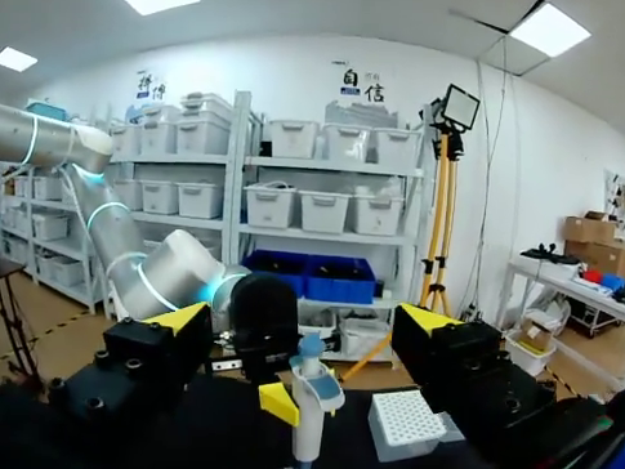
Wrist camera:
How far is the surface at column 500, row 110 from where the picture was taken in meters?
1.94
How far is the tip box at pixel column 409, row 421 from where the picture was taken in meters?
0.35
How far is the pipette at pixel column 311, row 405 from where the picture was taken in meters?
0.16
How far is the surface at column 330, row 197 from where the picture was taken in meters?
1.48
